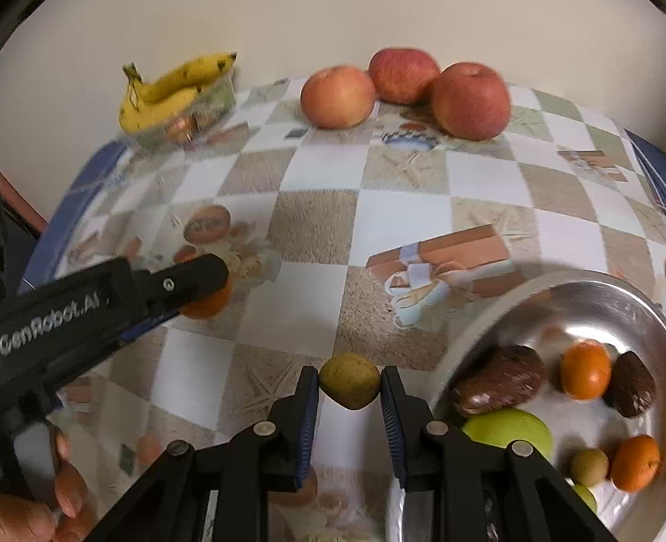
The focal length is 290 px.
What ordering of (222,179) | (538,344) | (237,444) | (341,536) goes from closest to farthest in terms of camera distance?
(237,444) < (341,536) < (538,344) < (222,179)

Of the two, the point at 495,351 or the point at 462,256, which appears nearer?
the point at 495,351

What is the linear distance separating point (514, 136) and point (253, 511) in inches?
13.12

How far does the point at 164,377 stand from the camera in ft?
0.572

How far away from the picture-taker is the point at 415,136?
0.778 feet

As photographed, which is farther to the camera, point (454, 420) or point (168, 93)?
point (168, 93)

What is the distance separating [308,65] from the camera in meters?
0.334

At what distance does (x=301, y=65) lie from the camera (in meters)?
0.336

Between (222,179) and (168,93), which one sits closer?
(222,179)

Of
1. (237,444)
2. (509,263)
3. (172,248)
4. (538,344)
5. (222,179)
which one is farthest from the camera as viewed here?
(222,179)

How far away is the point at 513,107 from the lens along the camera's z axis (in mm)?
247

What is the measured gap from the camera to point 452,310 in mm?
158

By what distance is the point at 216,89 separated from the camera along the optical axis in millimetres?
304

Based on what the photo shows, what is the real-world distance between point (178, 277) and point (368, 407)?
0.117 m

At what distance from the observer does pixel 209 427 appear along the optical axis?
15.2 cm

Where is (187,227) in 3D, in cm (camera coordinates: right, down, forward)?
(-13.4, -4.2, 23.8)

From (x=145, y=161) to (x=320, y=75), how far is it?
0.970 feet

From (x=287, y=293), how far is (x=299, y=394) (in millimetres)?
99

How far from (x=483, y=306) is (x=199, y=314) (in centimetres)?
16.0

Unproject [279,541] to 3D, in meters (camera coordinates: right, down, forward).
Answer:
(-0.035, 0.155, 0.108)

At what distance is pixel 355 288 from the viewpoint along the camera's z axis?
177mm

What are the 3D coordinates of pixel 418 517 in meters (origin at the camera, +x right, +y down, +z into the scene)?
(0.039, 0.115, 0.093)

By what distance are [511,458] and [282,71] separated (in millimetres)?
472
